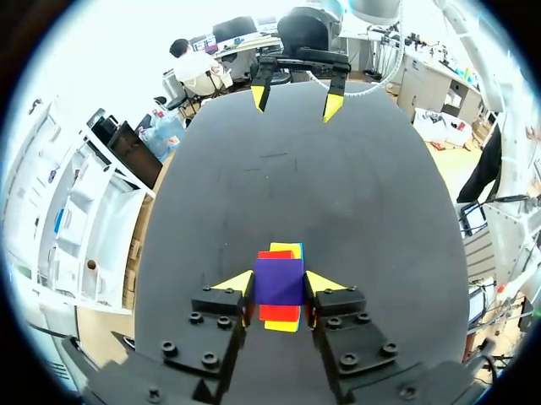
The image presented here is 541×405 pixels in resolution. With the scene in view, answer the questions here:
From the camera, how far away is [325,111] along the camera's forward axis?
19.5cm

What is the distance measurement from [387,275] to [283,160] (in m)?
0.283

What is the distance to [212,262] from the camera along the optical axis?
0.274 meters

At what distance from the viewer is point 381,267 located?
226mm

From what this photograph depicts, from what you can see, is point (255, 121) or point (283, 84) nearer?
point (255, 121)

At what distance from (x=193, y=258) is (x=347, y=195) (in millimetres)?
294

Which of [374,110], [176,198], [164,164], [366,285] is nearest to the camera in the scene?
[366,285]

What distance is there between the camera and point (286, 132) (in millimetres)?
390

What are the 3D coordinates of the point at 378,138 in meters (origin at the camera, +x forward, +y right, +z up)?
(0.342, 0.229, 0.156)

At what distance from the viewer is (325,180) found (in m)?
0.314

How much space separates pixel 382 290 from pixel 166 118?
2.081m

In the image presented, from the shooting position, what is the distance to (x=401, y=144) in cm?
32.5

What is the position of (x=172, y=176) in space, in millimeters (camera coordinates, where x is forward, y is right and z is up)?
(392, -272, 76)

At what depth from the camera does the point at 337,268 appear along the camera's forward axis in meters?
0.240

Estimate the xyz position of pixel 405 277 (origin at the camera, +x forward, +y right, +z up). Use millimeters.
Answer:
(209, 197, -110)

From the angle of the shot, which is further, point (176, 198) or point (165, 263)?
point (176, 198)

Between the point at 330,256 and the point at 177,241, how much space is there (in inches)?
10.96

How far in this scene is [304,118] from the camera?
40.7cm

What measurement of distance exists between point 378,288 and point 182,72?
214.4cm

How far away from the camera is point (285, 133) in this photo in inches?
15.33

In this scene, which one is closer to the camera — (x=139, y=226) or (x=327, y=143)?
(x=327, y=143)

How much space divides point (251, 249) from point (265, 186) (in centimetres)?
12.0

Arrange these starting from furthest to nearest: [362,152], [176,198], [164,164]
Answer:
[164,164] → [176,198] → [362,152]
